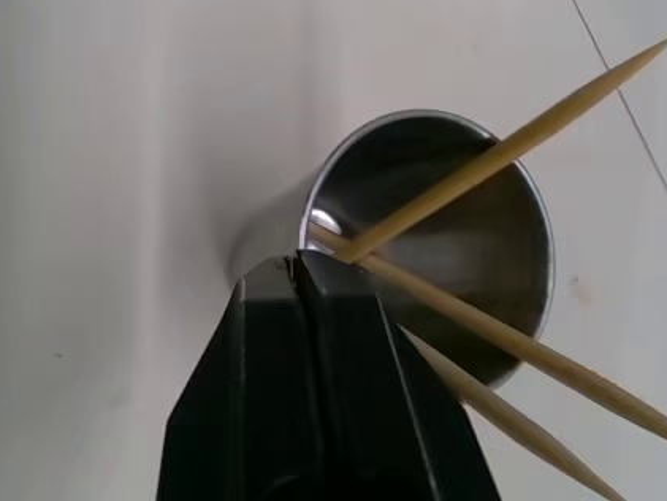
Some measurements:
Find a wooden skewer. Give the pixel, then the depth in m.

(525, 351), 0.136 m

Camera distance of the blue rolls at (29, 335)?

Blue rolls not visible.

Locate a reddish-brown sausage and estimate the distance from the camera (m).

Not found.

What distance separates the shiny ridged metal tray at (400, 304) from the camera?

Not in the image.

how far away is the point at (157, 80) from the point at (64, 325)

0.087 m.

